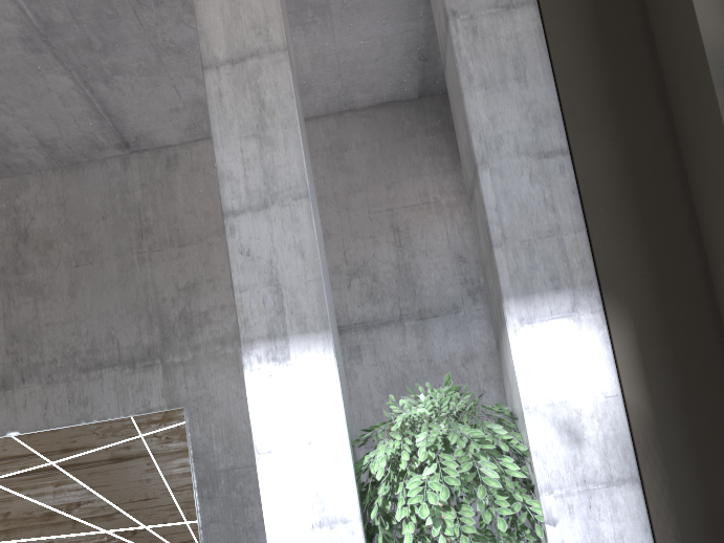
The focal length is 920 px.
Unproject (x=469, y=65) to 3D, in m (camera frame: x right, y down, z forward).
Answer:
(0.48, -0.91, 4.28)

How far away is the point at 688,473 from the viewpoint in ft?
12.2

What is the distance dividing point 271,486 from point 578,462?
128 centimetres

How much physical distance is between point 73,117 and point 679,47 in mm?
4899

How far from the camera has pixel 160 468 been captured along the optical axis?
721cm

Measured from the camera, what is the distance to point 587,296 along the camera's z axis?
3948 millimetres

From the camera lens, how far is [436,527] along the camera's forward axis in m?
3.59

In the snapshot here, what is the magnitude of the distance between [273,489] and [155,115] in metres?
4.48

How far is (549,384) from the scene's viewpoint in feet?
12.6

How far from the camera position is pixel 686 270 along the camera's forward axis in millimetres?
3953

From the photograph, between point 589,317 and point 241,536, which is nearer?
point 589,317

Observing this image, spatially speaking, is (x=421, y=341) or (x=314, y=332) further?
(x=421, y=341)

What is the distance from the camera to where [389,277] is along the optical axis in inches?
298

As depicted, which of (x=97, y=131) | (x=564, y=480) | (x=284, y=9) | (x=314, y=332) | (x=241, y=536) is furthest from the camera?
(x=97, y=131)

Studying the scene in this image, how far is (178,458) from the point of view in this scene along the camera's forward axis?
722cm

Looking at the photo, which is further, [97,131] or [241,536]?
[97,131]

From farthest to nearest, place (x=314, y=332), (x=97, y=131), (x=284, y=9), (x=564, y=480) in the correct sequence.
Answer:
(x=97, y=131)
(x=284, y=9)
(x=314, y=332)
(x=564, y=480)

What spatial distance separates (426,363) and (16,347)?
11.3 ft

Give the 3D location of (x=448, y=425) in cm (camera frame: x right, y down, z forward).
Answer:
(36, 64, 381)

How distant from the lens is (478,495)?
3639mm

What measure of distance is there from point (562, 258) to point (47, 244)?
5.23 metres

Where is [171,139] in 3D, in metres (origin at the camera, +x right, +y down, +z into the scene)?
(-1.63, -1.11, 7.93)

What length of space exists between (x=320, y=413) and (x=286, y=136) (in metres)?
1.27
